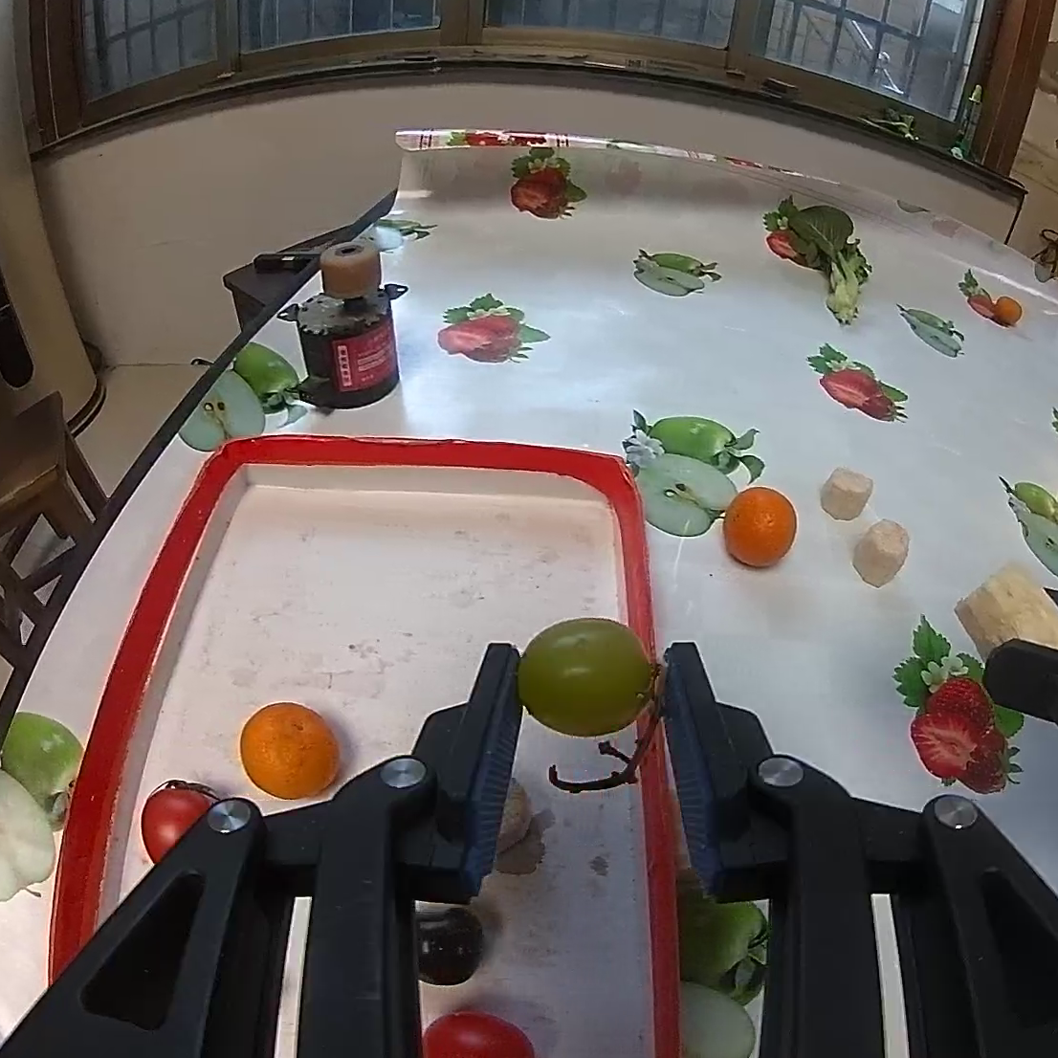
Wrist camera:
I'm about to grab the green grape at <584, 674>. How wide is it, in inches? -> About 1.1 inches
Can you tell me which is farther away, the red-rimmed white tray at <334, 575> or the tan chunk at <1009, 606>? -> The red-rimmed white tray
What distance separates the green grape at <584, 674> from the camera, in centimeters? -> About 11.2 centimeters
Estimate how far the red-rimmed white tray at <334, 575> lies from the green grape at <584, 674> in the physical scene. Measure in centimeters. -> About 17.4 centimeters
